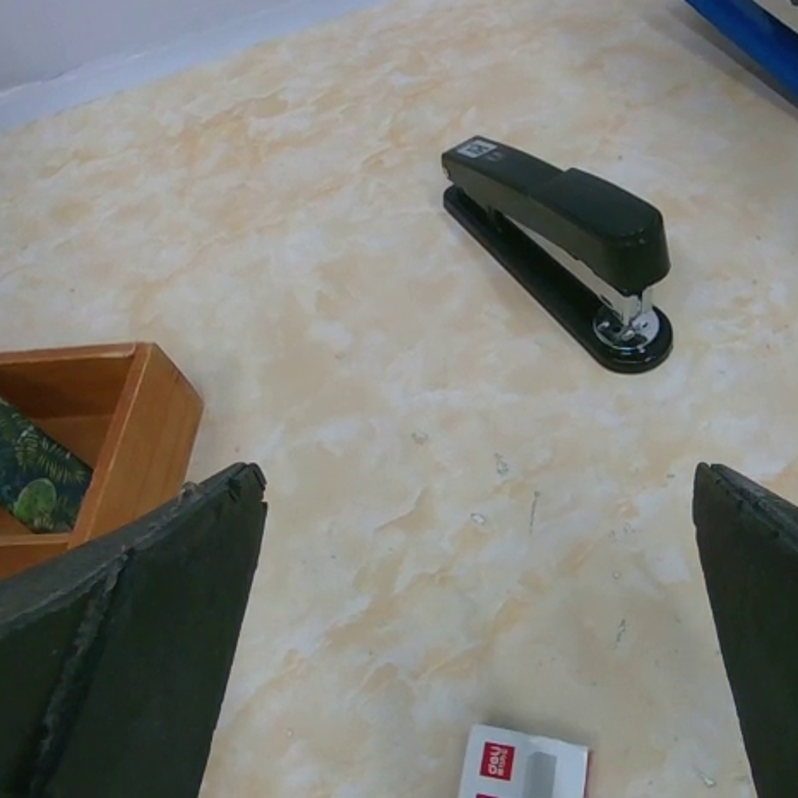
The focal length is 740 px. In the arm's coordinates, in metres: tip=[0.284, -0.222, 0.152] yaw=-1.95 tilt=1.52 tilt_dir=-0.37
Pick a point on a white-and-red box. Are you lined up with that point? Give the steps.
White-and-red box: pixel (521, 764)
Where the gripper would land if it went straight down: (530, 679)
Error right in the picture ≈ -0.003 m
Error up in the picture ≈ -0.029 m
Picture right, in the arm's axes = (cos(yaw), sin(yaw)) = (cos(-1.95), sin(-1.95)) = (-0.370, -0.929)
Picture up, in the arm's axes = (-sin(yaw), cos(yaw)) = (0.929, -0.370)
Move = error right × picture right + error up × picture up = -0.003 × (-0.370, -0.929) + (-0.029) × (0.929, -0.370) = (-0.026, 0.014) m
New position = tip + move = (0.284, -0.222) + (-0.026, 0.014) = (0.258, -0.208) m
Length of the move = √((-0.026)² + 0.014²) = 0.030 m
Lined up (within 0.02 m)? 0.030 ≥ 0.02, so no
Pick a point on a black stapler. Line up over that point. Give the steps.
Black stapler: pixel (572, 233)
Where the gripper would land if it went straight down: (530, 679)
Error right in the picture ≈ 0.029 m
Error up in the picture ≈ 0.152 m
Picture right, in the arm's axes = (cos(yaw), sin(yaw)) = (cos(-1.95), sin(-1.95)) = (-0.370, -0.929)
Picture up, in the arm's axes = (-sin(yaw), cos(yaw)) = (0.929, -0.370)
Move = error right × picture right + error up × picture up = 0.029 × (-0.370, -0.929) + 0.152 × (0.929, -0.370) = (0.130, -0.083) m
New position = tip + move = (0.284, -0.222) + (0.130, -0.083) = (0.414, -0.305) m
Length of the move = √(0.130² + (-0.083)²) = 0.154 m
Lined up already (within 0.02 m)? 0.154 ≥ 0.02, so no
